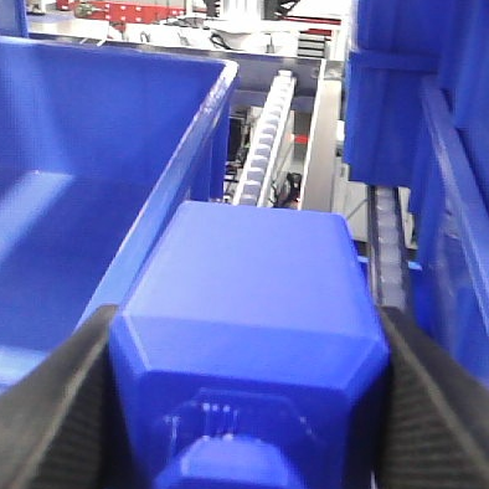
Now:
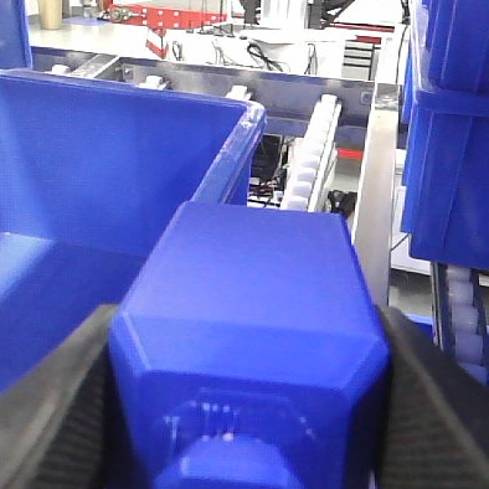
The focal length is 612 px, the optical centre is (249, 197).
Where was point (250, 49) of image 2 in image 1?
[212, 38]
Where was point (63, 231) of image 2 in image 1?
[82, 168]
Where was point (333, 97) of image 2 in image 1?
[288, 72]
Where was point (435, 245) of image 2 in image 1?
[366, 170]
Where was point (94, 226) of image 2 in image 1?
[107, 163]
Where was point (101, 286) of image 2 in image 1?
[116, 205]
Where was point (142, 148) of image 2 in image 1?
[145, 99]
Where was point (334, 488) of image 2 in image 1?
on the gripper
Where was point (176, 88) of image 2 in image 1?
hidden
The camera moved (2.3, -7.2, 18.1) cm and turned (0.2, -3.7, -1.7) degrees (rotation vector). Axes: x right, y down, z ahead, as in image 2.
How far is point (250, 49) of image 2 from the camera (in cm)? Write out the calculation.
In image 1: (212, 38)
Lens distortion: small
Without the rotation = (212, 38) rotated by (-0.2, 3.7, 1.7) degrees = (256, 40)
Parallax in y = 40 - 49 = -9 px, too small to triangulate
Depth by eye ≈ 173.8 cm
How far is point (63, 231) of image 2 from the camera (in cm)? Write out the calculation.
In image 1: (82, 168)
Lens distortion: small
Without the rotation = (82, 168) rotated by (-0.2, 3.7, 1.7) degrees = (125, 166)
Parallax in y = 166 - 231 = -65 px
Pixels from centre = 166 - 197 = -31 px
Depth = (focal length · move down - pixels from centre · move ahead) / parallax = (612 · (-7.2) - (-31) · 18.1) / (-65) = (-4406.4 - (-561.1)) / (-65) = -3845.3 / (-65) = 59.2 cm
